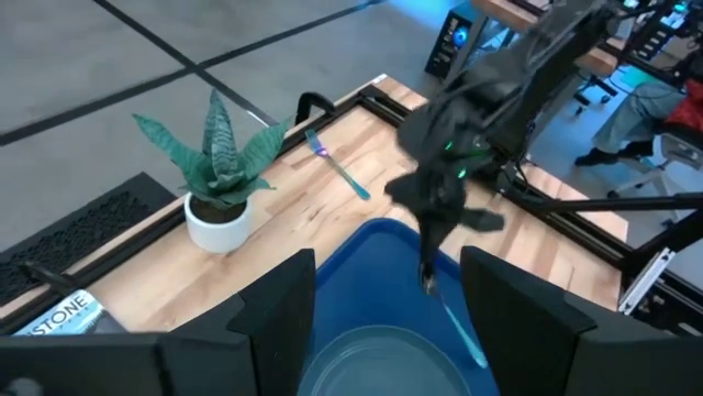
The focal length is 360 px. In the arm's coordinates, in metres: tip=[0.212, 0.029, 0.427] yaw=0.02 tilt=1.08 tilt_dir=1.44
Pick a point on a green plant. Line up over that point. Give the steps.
Green plant: pixel (221, 169)
Where the gripper would land: below the image
Gap right in the image ≈ -0.122 m
Gap up in the image ≈ 0.302 m
Image right, in the arm's axes = (cos(yaw), sin(yaw)) = (cos(0.02), sin(0.02)) = (1.000, 0.020)
Image up, in the arm's axes = (-sin(yaw), cos(yaw)) = (-0.020, 1.000)
Move = gap right × image right + gap up × image up = -0.122 × (1.000, 0.020) + 0.302 × (-0.020, 1.000) = (-0.128, 0.300) m
Target = tip + move = (0.212, 0.029) + (-0.128, 0.300) = (0.084, 0.329) m
Length of the move = √((-0.128)² + 0.300²) = 0.326 m
Lined up already (within 0.02 m)? 0.326 ≥ 0.02, so no
